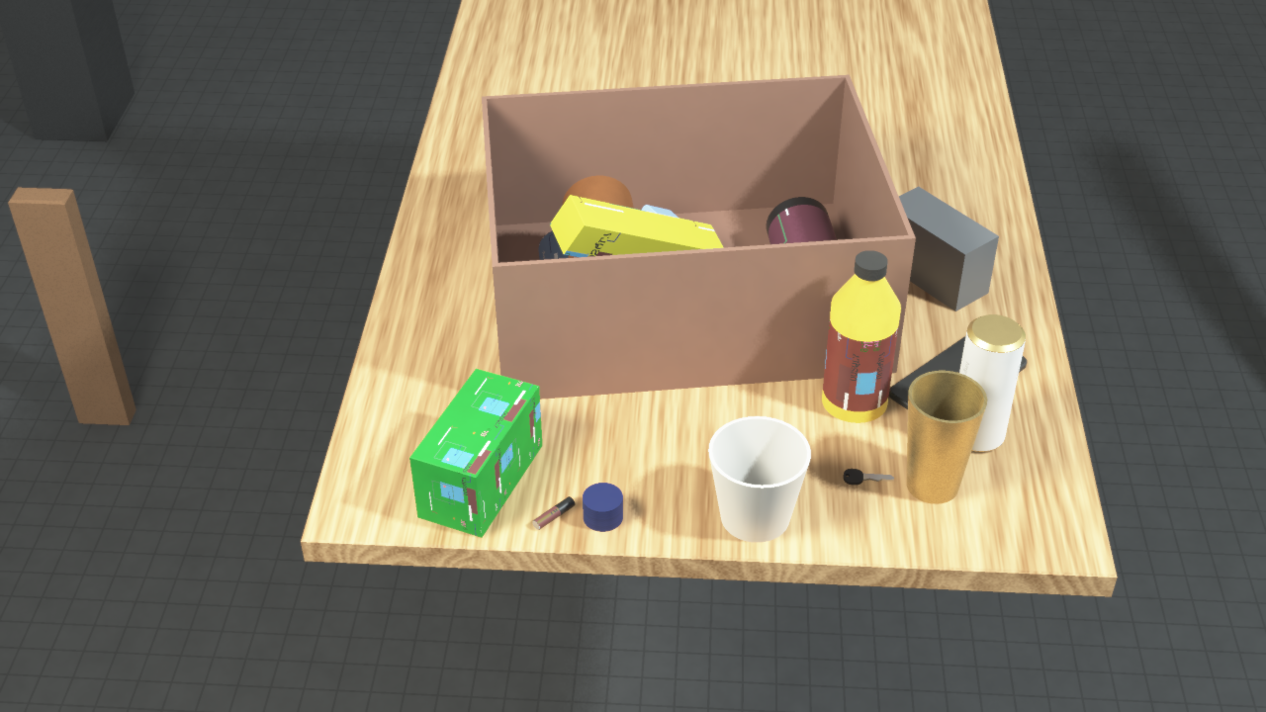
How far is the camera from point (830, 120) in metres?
1.743

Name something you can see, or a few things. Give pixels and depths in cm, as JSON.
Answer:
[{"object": "cylinder", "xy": [602, 506], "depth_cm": 142.2}, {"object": "box", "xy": [624, 230], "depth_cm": 151.0}]

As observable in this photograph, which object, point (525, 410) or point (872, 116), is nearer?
point (525, 410)

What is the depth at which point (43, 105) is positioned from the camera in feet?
11.508

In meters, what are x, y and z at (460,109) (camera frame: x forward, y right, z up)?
(1.981, -0.217, 0.311)

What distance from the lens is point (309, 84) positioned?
12.305 feet

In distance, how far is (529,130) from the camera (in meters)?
1.710

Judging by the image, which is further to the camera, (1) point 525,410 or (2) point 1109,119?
(2) point 1109,119

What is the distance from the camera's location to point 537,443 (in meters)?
1.505

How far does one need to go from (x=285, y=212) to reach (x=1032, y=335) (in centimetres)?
208.9

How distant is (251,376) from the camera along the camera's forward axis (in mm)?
2958

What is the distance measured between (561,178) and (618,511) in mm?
477

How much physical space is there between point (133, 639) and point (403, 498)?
1210 millimetres

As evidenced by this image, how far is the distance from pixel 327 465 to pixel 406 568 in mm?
1124

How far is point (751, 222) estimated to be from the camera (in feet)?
5.878

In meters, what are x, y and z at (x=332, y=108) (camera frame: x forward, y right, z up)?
(3.670, -0.700, 0.578)

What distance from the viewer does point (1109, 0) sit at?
4.049m

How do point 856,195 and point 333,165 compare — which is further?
point 333,165
